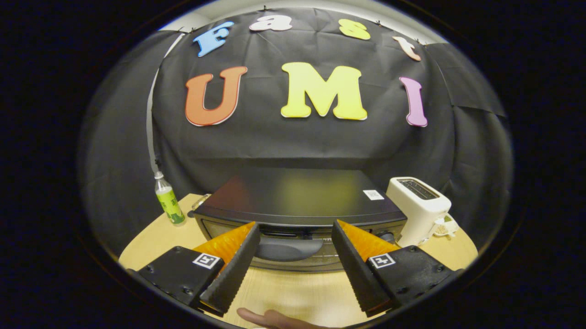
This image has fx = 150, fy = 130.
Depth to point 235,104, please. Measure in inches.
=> 20.6
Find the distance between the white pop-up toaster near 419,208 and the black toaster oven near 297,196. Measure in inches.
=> 10.6
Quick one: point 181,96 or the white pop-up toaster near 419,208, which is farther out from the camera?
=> point 181,96
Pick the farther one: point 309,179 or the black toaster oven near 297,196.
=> point 309,179
